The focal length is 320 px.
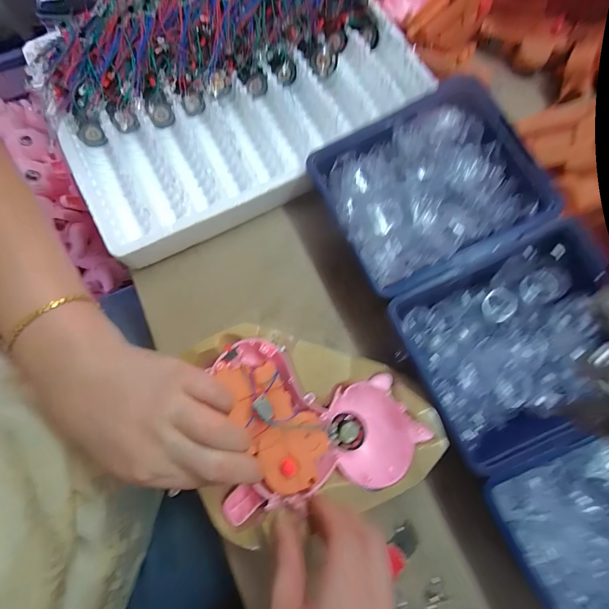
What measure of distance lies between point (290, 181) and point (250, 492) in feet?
0.868

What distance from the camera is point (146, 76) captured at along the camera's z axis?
305 millimetres

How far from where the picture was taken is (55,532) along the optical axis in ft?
0.714

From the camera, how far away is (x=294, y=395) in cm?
24.4

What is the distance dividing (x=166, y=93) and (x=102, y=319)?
0.799 ft

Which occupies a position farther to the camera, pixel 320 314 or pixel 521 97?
pixel 521 97

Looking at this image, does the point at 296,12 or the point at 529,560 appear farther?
the point at 296,12

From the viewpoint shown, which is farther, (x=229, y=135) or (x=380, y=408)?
(x=229, y=135)

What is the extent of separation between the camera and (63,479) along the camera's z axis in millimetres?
238

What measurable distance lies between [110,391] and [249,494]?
0.442ft

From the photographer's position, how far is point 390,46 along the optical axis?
330 mm

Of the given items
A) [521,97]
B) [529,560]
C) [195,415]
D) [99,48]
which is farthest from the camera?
[521,97]

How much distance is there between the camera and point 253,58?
0.319 metres

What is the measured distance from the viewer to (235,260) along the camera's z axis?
0.319 m

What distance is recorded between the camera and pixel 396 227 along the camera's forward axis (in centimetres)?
27.9

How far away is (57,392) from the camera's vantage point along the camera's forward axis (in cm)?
18.8

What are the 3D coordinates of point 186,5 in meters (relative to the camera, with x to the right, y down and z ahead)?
(-0.110, -0.281, 0.300)

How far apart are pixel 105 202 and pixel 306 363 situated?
9.16 inches

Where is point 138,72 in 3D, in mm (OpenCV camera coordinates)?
(-158, -221, 305)

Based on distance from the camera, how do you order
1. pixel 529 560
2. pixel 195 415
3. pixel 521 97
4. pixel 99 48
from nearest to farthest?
pixel 195 415 < pixel 529 560 < pixel 99 48 < pixel 521 97

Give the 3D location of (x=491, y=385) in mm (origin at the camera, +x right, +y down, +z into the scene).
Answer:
(150, 65, 256)

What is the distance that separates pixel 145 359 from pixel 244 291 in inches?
5.03

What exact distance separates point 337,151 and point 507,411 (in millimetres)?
257
